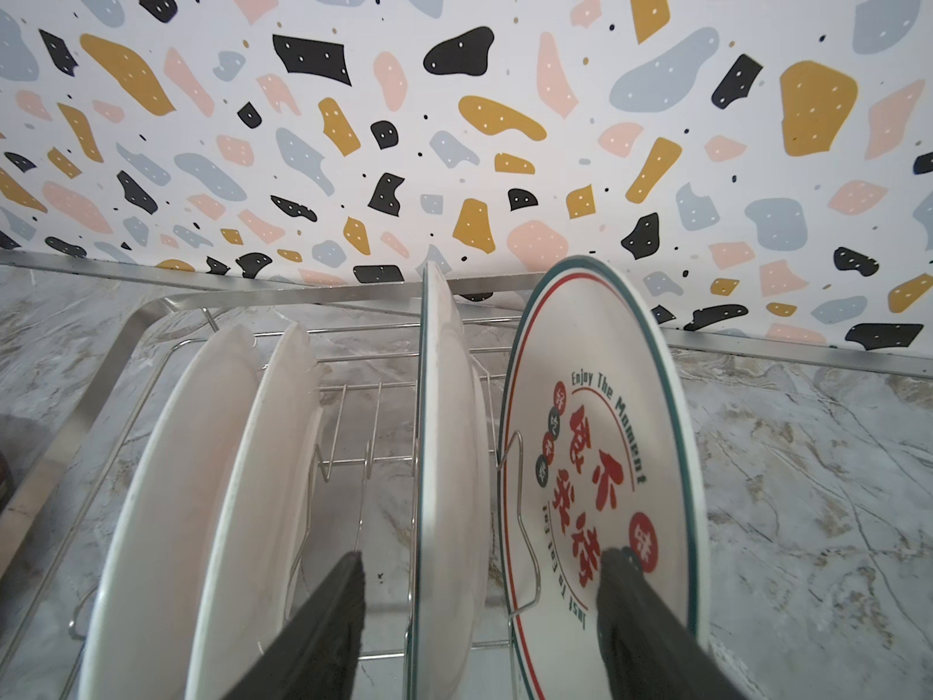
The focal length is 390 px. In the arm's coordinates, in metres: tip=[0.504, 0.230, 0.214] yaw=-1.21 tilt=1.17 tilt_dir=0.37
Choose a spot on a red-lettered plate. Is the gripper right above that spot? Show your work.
Red-lettered plate: pixel (597, 424)
Where the gripper would land: (481, 590)
Gap right in the image ≈ 0.053 m
Gap up in the image ≈ 0.068 m
Image right, in the arm's axes = (cos(yaw), sin(yaw)) = (cos(-1.21), sin(-1.21)) = (0.353, -0.936)
Image up, in the arm's axes = (-sin(yaw), cos(yaw)) = (0.936, 0.353)
Move = gap right × image right + gap up × image up = 0.053 × (0.353, -0.936) + 0.068 × (0.936, 0.353) = (0.082, -0.026) m
Target = tip + move = (0.504, 0.230) + (0.082, -0.026) = (0.586, 0.204) m
Distance to move = √(0.082² + (-0.026)²) = 0.086 m
Lined up (within 0.02 m)? 0.086 ≥ 0.02, so no
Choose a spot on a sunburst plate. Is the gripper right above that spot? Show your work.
Sunburst plate: pixel (446, 484)
Where the gripper would land: (481, 590)
Gap right in the image ≈ -0.007 m
Gap up in the image ≈ 0.016 m
Image right, in the arm's axes = (cos(yaw), sin(yaw)) = (cos(-1.21), sin(-1.21)) = (0.353, -0.936)
Image up, in the arm's axes = (-sin(yaw), cos(yaw)) = (0.936, 0.353)
Move = gap right × image right + gap up × image up = -0.007 × (0.353, -0.936) + 0.016 × (0.936, 0.353) = (0.013, 0.012) m
Target = tip + move = (0.504, 0.230) + (0.013, 0.012) = (0.517, 0.242) m
Distance to move = √(0.013² + 0.012²) = 0.018 m
Lined up (within 0.02 m)? 0.018 < 0.02, so yes
